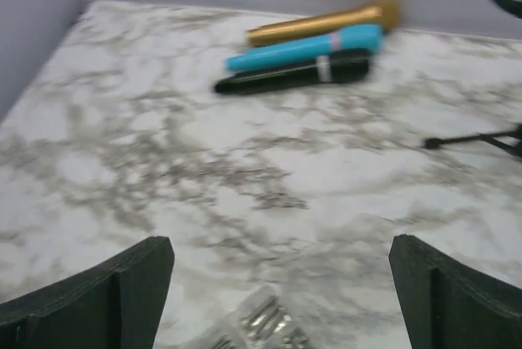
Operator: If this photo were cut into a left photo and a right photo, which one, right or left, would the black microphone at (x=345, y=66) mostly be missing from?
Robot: Left.
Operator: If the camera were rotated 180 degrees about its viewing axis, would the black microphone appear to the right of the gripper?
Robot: No.
